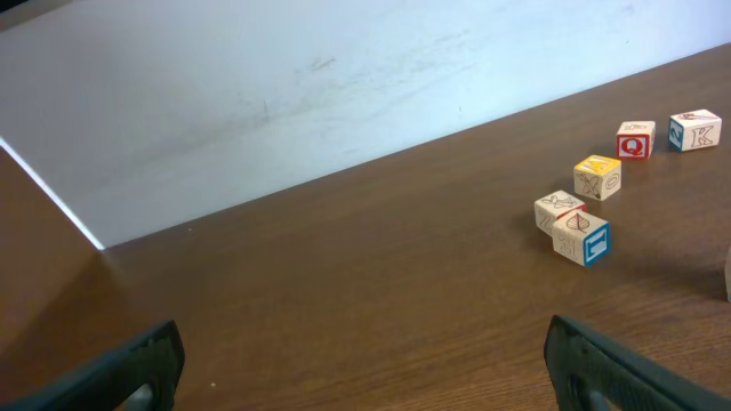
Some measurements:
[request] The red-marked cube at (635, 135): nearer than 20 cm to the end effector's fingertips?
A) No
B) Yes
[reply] A
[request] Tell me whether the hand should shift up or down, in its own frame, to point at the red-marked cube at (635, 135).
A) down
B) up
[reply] A
